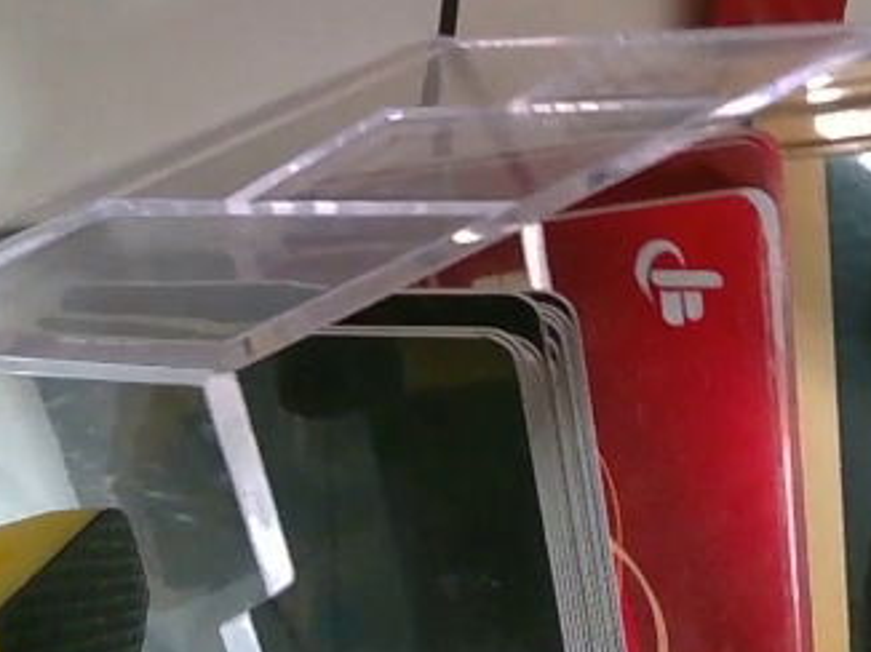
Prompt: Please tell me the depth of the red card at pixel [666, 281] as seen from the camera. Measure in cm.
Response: Somewhere near 12 centimeters.

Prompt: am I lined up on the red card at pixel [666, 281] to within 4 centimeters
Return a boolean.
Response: True

